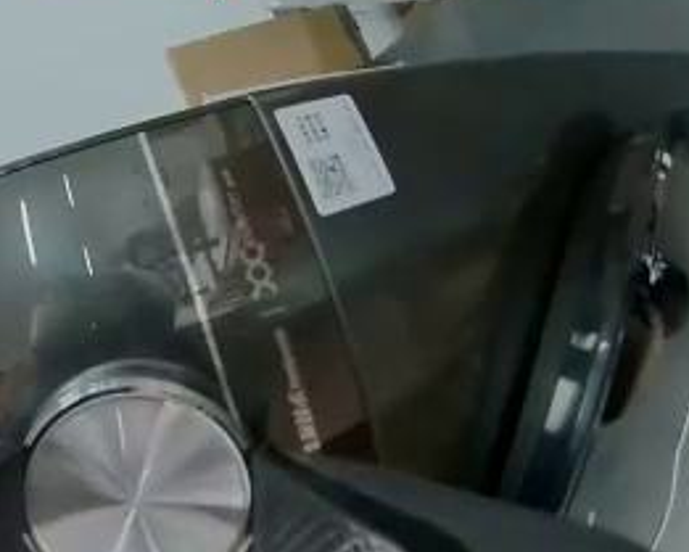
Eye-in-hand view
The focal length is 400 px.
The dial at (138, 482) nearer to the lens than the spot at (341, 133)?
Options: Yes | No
Yes
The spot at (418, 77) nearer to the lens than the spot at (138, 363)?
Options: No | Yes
No
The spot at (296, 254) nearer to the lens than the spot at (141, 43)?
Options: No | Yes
Yes
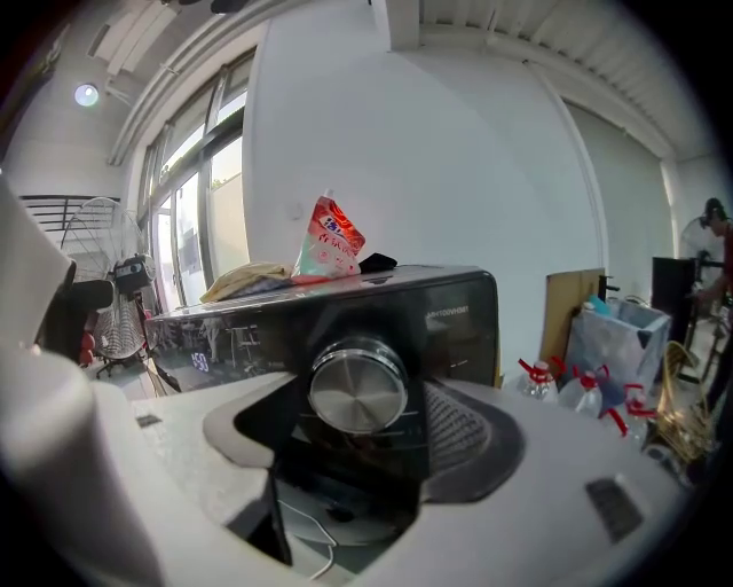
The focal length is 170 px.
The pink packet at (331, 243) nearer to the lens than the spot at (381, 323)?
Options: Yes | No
No
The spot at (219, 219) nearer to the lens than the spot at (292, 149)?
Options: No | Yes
No
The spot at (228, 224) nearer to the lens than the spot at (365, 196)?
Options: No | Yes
No
